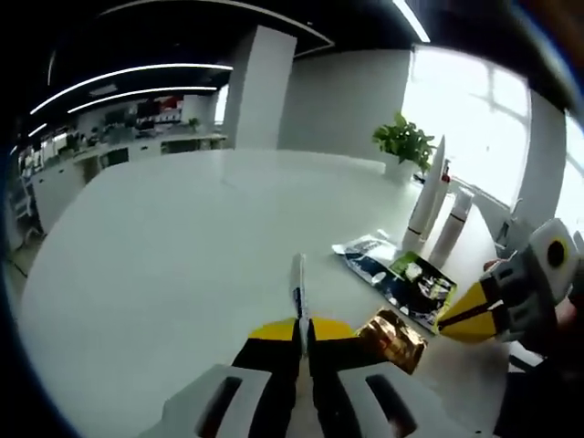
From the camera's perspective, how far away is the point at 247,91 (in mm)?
2023

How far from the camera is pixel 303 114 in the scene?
2.835 metres

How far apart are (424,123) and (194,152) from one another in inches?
92.44

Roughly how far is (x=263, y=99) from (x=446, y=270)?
2822 millimetres

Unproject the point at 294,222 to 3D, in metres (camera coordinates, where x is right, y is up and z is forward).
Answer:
(-0.010, 0.012, 0.294)

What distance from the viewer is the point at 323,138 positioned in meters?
2.709

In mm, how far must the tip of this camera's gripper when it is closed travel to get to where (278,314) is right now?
33

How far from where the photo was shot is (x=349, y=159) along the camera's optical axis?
1298mm

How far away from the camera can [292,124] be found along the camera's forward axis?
3048 millimetres

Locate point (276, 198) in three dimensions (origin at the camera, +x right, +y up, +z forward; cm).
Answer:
(-4.8, 6.1, 36.8)

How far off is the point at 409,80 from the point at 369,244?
2627 millimetres

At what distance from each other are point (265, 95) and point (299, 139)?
3.358 feet

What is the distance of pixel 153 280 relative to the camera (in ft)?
0.467

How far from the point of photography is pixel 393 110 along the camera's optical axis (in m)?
1.862

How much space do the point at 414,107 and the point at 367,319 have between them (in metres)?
2.564

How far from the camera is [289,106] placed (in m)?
2.993

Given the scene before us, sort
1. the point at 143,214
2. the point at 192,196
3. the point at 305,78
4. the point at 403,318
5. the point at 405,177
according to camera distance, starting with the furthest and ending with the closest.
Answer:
the point at 305,78 > the point at 405,177 > the point at 192,196 > the point at 143,214 > the point at 403,318

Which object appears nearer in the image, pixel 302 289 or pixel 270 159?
pixel 302 289

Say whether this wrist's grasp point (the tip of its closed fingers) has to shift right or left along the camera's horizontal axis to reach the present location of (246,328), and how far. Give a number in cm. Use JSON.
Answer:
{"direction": "left", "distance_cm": 3.9}

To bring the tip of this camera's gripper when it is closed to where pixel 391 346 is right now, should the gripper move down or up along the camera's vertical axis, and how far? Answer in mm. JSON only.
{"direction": "down", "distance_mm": 45}

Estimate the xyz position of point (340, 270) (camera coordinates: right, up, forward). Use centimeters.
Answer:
(4.5, -4.6, 21.1)

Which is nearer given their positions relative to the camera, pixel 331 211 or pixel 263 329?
pixel 263 329

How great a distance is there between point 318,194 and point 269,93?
8.520ft

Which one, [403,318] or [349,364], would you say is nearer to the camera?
[349,364]

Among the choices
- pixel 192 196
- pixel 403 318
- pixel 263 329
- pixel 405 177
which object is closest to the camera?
pixel 263 329

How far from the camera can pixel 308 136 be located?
113.58 inches

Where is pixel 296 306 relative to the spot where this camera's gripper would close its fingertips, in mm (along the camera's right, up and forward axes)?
(-2, -15, 34)
